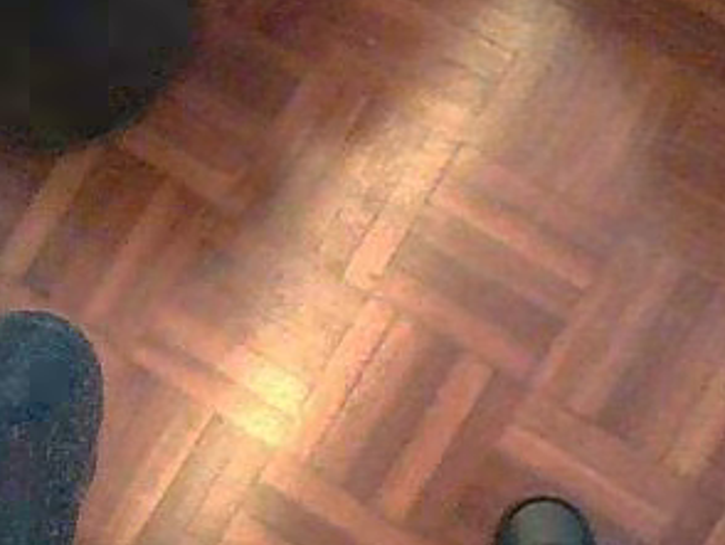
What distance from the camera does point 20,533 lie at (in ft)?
0.248

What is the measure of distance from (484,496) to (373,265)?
17.6 cm

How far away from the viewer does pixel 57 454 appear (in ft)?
0.280

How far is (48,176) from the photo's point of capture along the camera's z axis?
2.414 ft

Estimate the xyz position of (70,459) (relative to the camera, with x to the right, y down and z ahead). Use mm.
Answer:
(-27, 17, 90)

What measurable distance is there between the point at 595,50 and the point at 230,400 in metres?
0.357

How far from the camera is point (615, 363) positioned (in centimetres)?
67.3

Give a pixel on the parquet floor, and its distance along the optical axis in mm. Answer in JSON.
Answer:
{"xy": [541, 102], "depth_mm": 715}

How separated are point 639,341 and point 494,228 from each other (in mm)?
125

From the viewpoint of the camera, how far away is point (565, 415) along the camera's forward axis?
67.0cm

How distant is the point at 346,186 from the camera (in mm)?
715

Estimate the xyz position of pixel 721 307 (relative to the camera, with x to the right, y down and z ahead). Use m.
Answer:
(0.241, 0.024, 0.676)

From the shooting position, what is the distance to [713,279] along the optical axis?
26.75 inches

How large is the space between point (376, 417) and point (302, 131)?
212 mm

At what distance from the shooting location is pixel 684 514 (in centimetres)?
65.2
